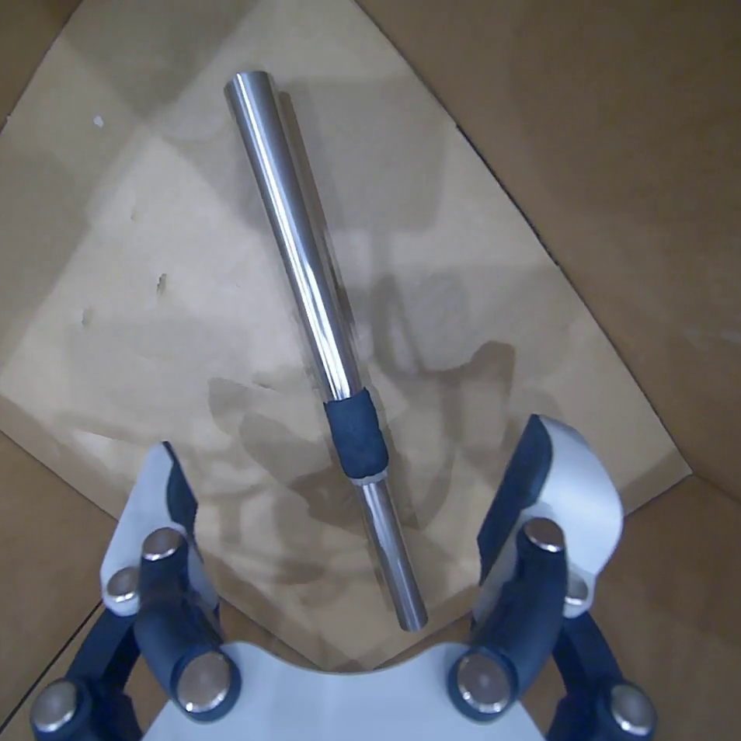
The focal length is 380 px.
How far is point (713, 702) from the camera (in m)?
0.105
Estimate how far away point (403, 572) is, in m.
0.163
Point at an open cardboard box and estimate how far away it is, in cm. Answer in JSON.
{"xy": [70, 328], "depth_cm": 14.8}
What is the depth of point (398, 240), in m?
0.131
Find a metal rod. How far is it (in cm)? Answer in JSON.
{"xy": [299, 256], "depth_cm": 12.3}
